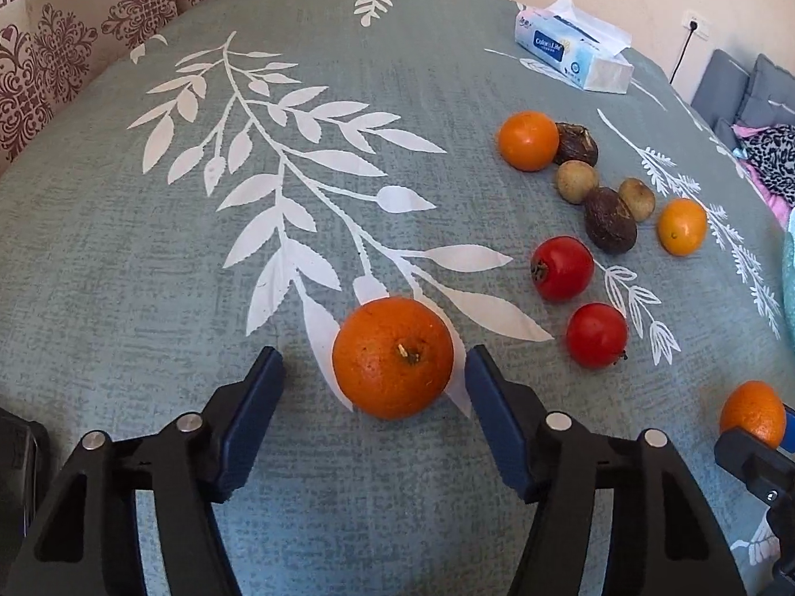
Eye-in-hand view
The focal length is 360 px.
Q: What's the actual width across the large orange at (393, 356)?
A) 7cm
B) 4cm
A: B
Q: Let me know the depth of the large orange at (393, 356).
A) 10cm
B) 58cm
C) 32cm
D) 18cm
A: A
